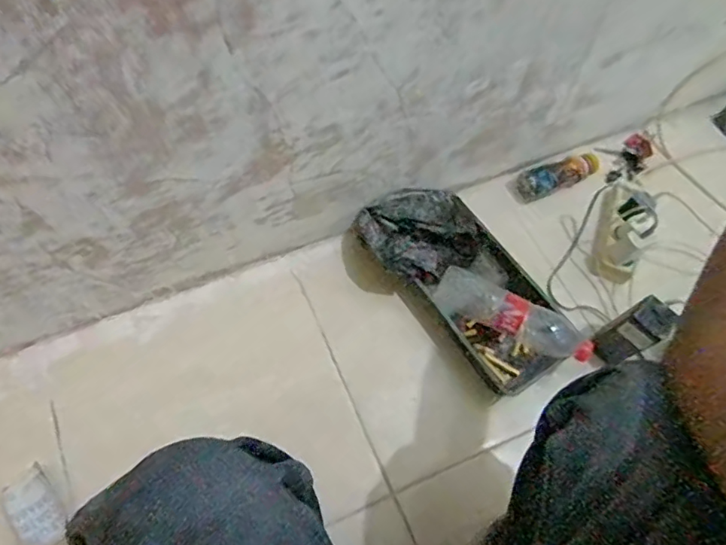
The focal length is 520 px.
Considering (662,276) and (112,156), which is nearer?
(112,156)

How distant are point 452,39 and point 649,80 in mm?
518

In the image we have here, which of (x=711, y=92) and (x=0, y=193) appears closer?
(x=0, y=193)

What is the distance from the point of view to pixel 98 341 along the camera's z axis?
0.779 m

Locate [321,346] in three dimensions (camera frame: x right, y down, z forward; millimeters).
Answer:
(-66, 117, 820)

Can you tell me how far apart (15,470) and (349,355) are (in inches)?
19.50

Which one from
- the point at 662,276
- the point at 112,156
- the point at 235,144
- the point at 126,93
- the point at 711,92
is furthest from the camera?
the point at 711,92

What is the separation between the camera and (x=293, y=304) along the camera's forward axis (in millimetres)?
846

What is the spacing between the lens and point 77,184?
539mm

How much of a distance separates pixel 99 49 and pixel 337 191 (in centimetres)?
41.1

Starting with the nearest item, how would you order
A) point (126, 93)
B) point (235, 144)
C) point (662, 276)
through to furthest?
point (126, 93) → point (235, 144) → point (662, 276)

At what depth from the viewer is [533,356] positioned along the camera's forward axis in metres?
0.792

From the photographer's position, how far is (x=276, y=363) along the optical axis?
0.816 meters

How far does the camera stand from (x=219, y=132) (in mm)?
569

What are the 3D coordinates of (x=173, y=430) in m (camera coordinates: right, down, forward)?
(-0.278, 0.231, 0.750)

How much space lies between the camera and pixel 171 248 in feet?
2.350

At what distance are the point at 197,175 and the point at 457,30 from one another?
1.136 ft

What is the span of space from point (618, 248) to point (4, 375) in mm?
994

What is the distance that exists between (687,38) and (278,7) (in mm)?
736

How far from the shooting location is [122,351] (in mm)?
782

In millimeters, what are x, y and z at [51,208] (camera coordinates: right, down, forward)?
(-343, -70, 556)

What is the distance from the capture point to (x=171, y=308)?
0.831 meters

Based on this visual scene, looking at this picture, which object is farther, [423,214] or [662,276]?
[662,276]
